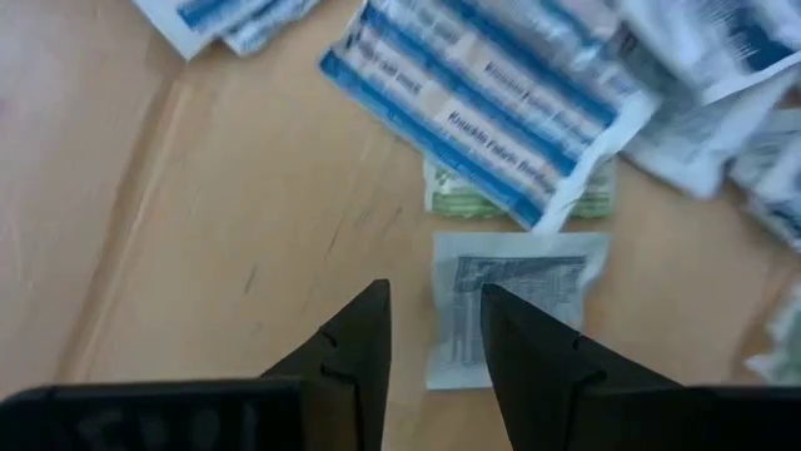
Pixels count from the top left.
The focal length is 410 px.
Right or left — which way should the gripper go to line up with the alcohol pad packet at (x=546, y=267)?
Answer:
Right.
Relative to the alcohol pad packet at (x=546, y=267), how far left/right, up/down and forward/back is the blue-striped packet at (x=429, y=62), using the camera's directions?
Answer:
Left: 34 mm, up: 58 mm, back: 4 mm.
